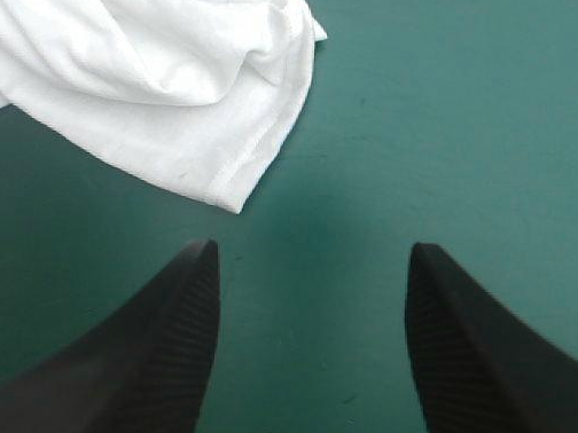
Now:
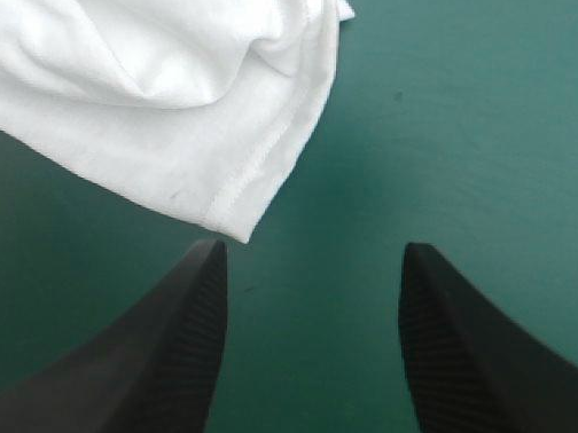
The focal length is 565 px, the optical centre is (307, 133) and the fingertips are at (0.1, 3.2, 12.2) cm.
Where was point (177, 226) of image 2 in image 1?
[183, 203]
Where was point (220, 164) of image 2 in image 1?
[219, 152]
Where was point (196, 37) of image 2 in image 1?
[206, 48]
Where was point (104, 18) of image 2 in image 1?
[134, 36]
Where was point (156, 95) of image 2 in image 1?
[173, 92]
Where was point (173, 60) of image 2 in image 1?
[186, 67]
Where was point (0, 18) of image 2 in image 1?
[55, 31]
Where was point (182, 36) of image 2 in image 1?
[195, 48]
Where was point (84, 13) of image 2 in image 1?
[120, 29]
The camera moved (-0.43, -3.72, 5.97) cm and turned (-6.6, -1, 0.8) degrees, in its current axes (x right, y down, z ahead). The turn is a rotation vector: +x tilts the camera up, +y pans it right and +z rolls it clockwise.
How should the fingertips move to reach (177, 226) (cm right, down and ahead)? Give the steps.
Same point in image 1: (183, 203)
Lens distortion: small
With the camera's turn undone = (183, 203) rotated by (6.6, 1, -0.8) degrees = (195, 139)
Shift in y = 139 − 226 = -87 px
Pixels from centre = 139 − 133 = 6 px
Depth = (focal length × move down − pixels from centre × move ahead) / shift = (565 × (-3.72) − 6 × 5.97) / (-87) = (-2101.8 − 35.82) / (-87) = -2137.62 / (-87) = 24.6 cm
Right of the camera = (x − centre x) × depth / focal length = (177 − 307) × 24.6 / 565 = -5.7 cm
Down from the camera = (y − centre y) × depth / focal length = (226 − 133) × 24.6 / 565 = 4.0 cm
From the fingertips = (right, down, depth) − fingertips = (-5.7, 4.0, 24.6) − (0.1, 3.2, 12.2) = (-5.8, 0.8, 12.4) cm
Between the fingers? no
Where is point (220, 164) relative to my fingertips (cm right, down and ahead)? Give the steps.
Same point in image 1: (219, 152)
Lens distortion: small
With the camera's turn undone = (219, 152) rotated by (6.6, 1, -0.8) degrees = (229, 88)
Shift in y = 88 − 164 = -76 px
Pixels from centre = 88 − 133 = -45 px
Depth = (focal length × move down − pixels from centre × move ahead) / shift = (565 × (-3.72) − (-45) × 5.97) / (-76) = (-2101.8 − (-268.65)) / (-76) = -1833.15 / (-76) = 24.1 cm
Right of the camera = (x − centre x) × depth / focal length = (220 − 307) × 24.1 / 565 = -3.7 cm
Down from the camera = (y − centre y) × depth / focal length = (164 − 133) × 24.1 / 565 = 1.3 cm
From the fingertips = (right, down, depth) − fingertips = (-3.7, 1.3, 24.1) − (0.1, 3.2, 12.2) = (-3.8, -1.9, 11.9) cm
Between the fingers? no
